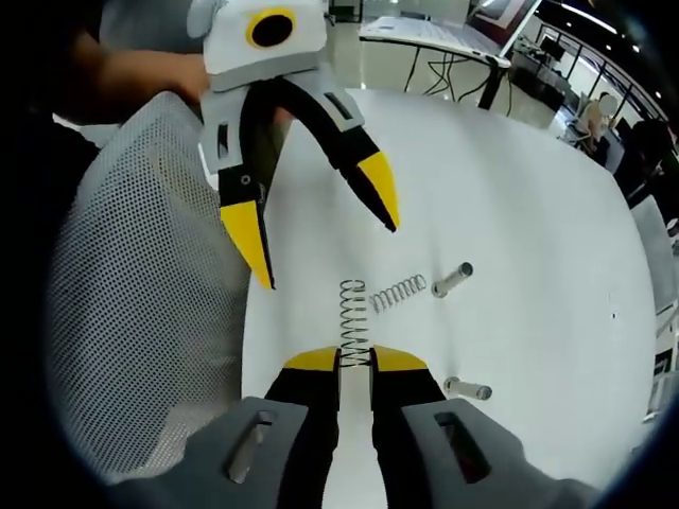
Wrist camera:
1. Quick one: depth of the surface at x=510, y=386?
156 mm
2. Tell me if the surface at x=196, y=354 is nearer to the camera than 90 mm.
no
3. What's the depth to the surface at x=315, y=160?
278 mm
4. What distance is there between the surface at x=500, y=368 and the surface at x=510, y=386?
29 mm
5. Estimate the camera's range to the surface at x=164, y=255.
144 mm
